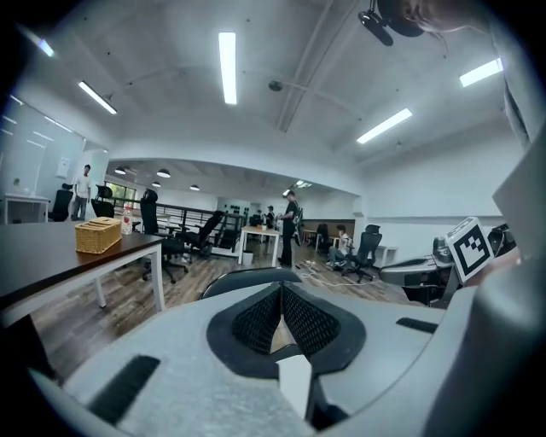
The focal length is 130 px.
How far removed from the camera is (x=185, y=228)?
213.7cm

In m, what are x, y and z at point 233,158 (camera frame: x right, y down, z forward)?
(-1.039, -1.450, 2.820)

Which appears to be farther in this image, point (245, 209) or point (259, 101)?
point (245, 209)

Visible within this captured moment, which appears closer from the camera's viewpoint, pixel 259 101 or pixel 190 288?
pixel 190 288

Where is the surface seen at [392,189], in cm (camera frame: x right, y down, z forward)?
(298.7, -78.8, 267.1)

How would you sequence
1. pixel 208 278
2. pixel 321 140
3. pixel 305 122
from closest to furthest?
pixel 208 278 → pixel 305 122 → pixel 321 140

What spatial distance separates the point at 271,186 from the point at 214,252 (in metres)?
3.421

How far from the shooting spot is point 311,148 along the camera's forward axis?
3209 mm

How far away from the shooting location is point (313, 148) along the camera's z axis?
3.218 metres

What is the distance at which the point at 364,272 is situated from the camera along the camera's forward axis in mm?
2351

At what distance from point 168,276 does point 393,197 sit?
15.788ft

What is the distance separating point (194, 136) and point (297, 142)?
2.647m

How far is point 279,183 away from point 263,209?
1260 mm

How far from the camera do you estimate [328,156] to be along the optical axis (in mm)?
3314

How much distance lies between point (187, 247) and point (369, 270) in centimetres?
440.8

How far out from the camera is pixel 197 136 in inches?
103.05

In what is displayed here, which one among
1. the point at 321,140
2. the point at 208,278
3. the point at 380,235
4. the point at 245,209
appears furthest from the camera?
the point at 245,209

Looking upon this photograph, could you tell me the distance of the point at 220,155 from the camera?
2.758m

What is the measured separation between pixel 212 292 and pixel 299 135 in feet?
12.616

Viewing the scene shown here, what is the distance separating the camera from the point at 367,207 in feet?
11.279

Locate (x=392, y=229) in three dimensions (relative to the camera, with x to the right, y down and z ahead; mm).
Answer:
(2985, 256, 2682)

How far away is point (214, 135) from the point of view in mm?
2702

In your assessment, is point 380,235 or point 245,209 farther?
point 245,209
